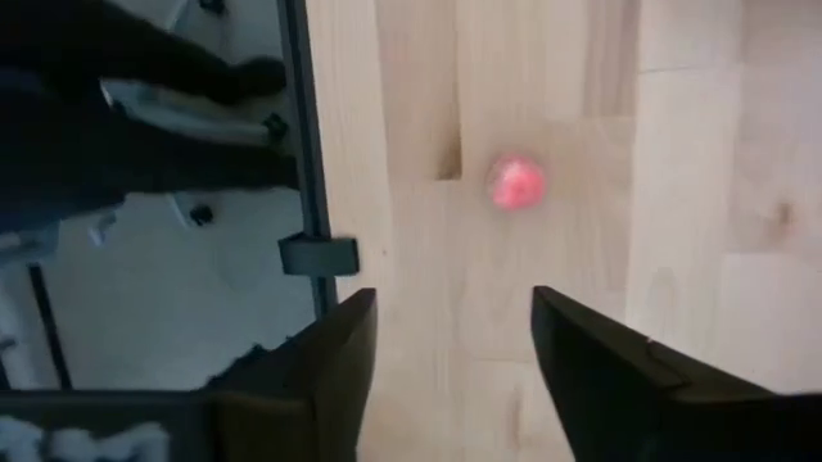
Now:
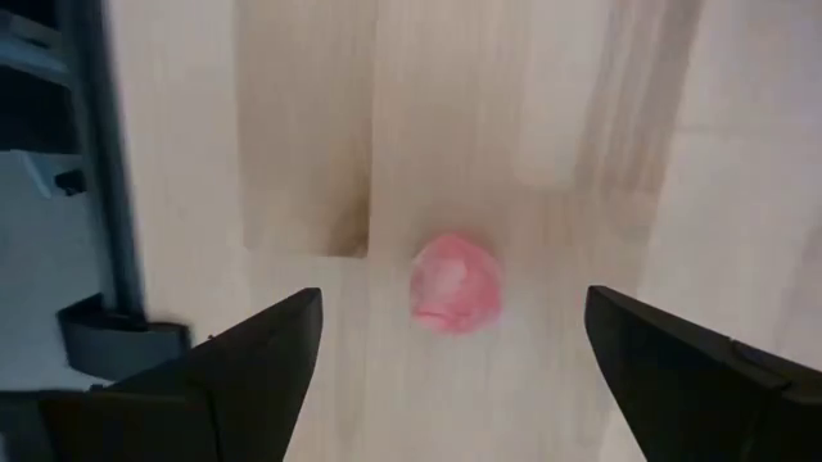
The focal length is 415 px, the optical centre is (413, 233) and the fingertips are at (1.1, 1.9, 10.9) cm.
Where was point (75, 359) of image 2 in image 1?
[287, 268]
